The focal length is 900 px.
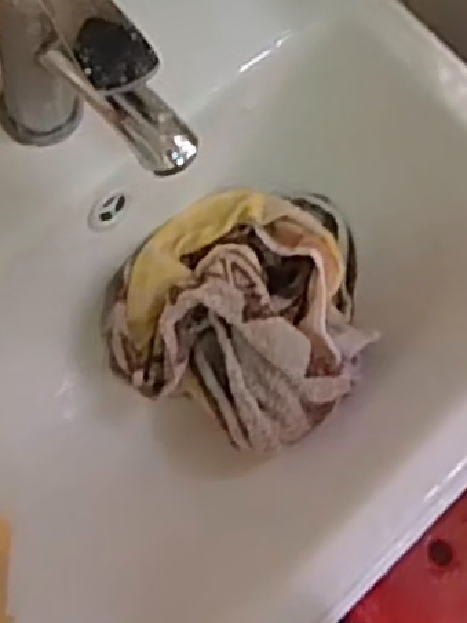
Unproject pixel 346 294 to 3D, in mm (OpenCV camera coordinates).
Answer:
(74, -12, 601)

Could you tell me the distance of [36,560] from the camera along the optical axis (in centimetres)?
52.4

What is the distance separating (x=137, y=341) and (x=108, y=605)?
151 mm

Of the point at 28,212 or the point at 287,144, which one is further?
the point at 287,144

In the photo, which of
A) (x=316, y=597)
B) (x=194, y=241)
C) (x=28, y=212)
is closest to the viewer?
(x=316, y=597)

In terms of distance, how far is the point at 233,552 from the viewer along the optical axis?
1.883 ft

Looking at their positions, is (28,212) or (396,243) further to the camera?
(396,243)

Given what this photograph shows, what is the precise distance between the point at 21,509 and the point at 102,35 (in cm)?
29.7

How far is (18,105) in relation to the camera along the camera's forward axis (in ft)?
1.51

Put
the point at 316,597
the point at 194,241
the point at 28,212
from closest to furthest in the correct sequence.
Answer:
the point at 316,597 → the point at 28,212 → the point at 194,241

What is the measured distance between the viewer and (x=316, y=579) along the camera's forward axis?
461 mm

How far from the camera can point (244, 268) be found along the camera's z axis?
539mm

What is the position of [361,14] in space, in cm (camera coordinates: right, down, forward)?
(8.1, -18.8, 55.8)

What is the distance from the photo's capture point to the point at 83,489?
0.55m

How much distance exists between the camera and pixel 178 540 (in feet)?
1.86

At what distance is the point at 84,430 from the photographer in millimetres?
556

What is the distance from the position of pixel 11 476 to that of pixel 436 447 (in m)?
0.24

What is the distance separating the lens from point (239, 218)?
22.62 inches

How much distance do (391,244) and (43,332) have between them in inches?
8.98

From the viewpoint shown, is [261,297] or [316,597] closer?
[316,597]

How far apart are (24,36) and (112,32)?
0.09m

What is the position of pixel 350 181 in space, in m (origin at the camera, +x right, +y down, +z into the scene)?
(0.077, -0.086, 0.594)

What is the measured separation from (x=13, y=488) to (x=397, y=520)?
21.4 centimetres
